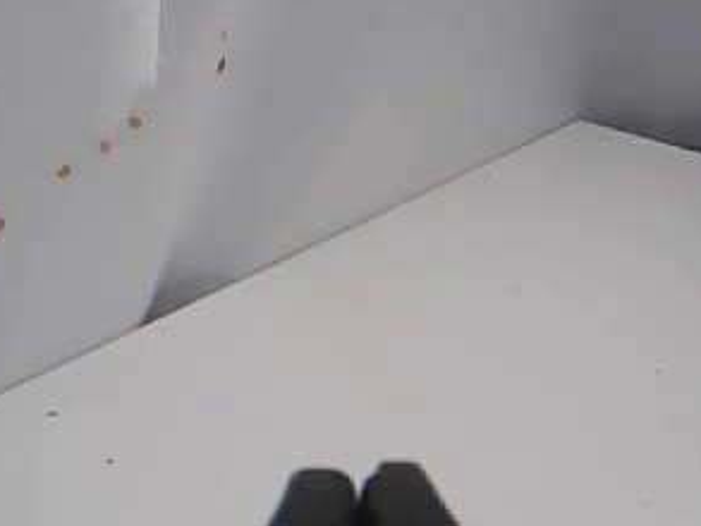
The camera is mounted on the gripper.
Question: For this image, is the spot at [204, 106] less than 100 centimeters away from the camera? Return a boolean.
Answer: true

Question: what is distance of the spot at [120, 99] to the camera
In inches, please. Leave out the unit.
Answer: 20.5

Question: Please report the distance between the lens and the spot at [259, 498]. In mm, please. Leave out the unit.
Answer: 541

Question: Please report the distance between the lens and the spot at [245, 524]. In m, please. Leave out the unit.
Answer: 0.525

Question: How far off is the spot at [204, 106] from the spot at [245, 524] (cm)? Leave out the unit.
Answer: 24.6

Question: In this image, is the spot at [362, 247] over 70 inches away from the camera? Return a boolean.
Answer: false

